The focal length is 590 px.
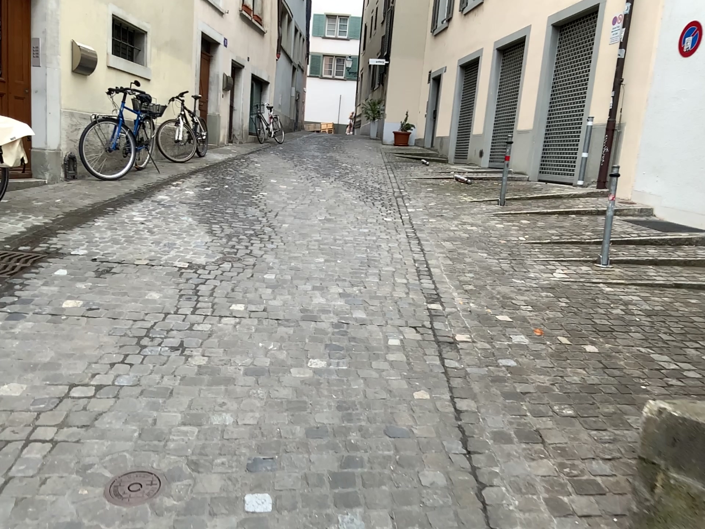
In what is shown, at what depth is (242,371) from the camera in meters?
2.70

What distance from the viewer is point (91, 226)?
193 inches

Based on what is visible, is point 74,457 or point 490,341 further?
point 490,341

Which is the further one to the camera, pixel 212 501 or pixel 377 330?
pixel 377 330

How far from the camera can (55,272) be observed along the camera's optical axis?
149 inches

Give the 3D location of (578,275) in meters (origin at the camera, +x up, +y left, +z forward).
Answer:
(-0.09, -1.85, 4.68)

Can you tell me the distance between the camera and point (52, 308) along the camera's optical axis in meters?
3.24

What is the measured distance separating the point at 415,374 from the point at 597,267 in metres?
2.87

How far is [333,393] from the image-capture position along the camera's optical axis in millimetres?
2570

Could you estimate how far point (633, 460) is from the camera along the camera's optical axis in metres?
1.97

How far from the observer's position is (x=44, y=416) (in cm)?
226

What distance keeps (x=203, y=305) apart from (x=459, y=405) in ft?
5.38

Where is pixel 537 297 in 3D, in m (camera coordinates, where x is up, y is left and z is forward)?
(-0.23, -1.32, 4.07)

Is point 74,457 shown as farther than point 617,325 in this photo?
No

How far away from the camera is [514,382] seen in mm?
2785

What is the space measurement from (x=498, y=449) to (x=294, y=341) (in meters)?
1.21

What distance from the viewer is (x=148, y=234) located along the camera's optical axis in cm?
480

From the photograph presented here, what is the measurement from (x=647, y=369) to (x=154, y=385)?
2.45 m

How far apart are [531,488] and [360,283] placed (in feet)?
7.12

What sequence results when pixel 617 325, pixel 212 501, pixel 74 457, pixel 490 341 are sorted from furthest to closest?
pixel 617 325 > pixel 490 341 > pixel 74 457 > pixel 212 501

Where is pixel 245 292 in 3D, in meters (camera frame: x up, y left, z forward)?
(-0.17, 0.64, 3.70)

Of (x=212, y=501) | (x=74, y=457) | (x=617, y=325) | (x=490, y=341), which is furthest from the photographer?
(x=617, y=325)

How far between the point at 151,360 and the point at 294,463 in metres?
1.01
